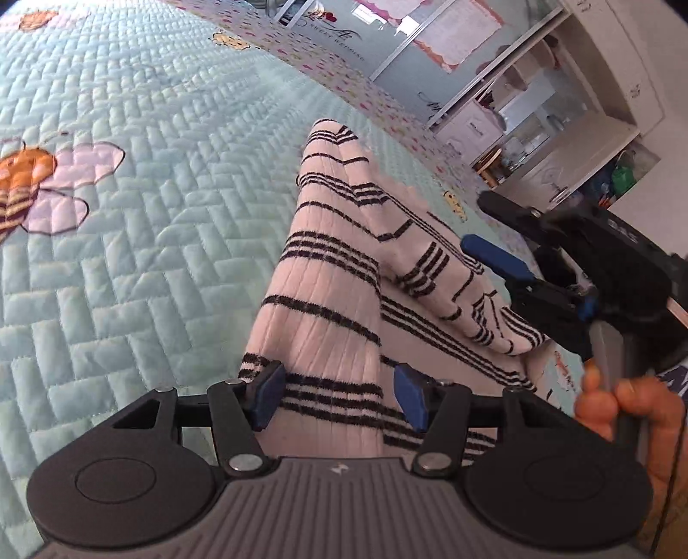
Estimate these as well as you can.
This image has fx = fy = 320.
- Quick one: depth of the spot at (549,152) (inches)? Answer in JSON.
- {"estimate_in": 98.9}
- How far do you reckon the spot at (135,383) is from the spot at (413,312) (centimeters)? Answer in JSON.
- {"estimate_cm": 20.3}
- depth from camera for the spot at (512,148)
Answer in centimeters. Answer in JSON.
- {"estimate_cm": 457.2}
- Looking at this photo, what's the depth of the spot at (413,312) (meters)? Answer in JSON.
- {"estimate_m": 0.252}
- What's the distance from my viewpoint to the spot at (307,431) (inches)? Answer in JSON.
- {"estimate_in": 5.1}
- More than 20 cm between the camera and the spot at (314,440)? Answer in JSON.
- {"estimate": false}
